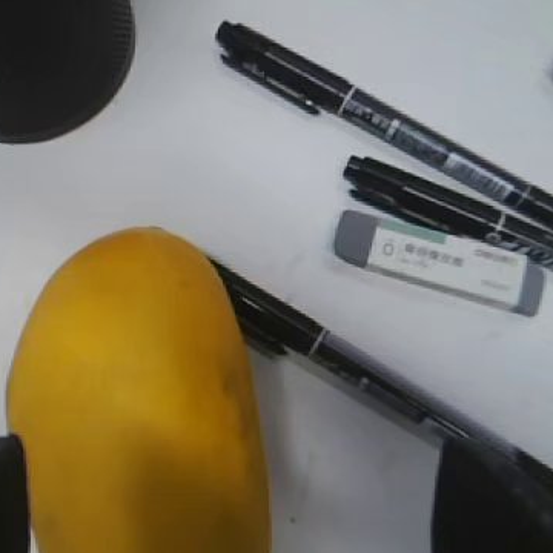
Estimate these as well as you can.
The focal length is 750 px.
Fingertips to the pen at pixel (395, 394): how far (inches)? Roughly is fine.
About 5 in.
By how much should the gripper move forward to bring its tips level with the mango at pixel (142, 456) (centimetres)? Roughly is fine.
About 3 cm.
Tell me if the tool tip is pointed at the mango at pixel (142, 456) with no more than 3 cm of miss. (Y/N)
Y.
